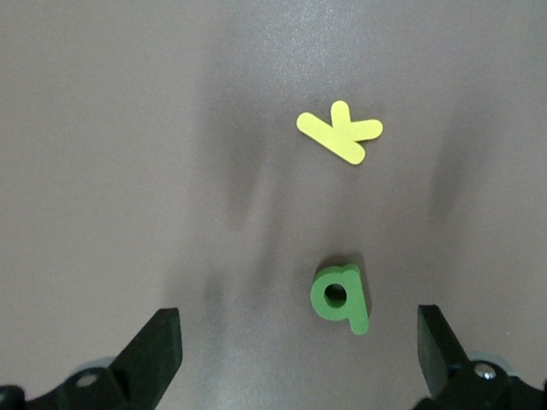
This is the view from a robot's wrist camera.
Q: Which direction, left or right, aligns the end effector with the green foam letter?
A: right
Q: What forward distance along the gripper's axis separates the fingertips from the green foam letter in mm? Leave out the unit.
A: 27
